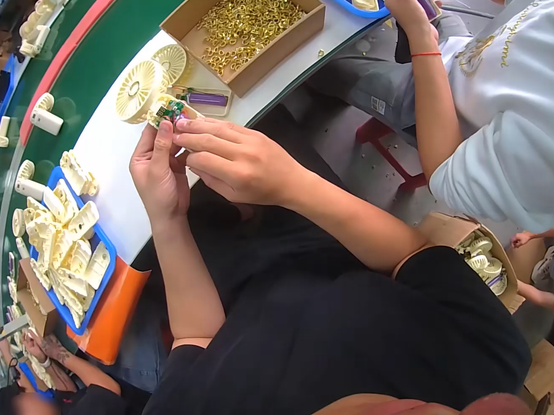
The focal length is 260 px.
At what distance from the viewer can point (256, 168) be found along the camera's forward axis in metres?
0.268

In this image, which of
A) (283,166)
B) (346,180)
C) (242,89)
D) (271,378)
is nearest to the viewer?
(271,378)

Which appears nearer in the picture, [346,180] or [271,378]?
[271,378]

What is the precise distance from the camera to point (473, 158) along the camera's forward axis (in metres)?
0.231

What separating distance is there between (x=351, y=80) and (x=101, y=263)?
727 millimetres

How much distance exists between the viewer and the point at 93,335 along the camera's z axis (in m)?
0.510

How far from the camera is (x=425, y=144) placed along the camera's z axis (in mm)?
303

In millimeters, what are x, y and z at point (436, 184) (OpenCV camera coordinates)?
(223, -35, 314)

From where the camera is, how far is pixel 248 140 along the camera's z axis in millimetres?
276

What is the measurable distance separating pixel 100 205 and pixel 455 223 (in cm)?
104.9

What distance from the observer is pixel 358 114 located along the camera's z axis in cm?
103.2

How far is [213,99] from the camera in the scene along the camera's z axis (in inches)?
15.01

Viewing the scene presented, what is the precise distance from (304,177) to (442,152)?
0.624 ft

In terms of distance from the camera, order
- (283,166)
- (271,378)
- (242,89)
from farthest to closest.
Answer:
(242,89), (283,166), (271,378)

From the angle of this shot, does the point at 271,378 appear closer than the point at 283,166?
Yes

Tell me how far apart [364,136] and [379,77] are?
1.710 ft

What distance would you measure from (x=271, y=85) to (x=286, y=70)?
3.5 centimetres

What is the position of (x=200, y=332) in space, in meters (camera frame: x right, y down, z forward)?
(-0.129, 0.202, 0.375)

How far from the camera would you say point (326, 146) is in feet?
3.656

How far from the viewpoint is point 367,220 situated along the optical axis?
33.2 cm

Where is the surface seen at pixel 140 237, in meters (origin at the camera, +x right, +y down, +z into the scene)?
(-0.271, 0.055, 0.458)

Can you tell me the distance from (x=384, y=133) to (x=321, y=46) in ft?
2.412
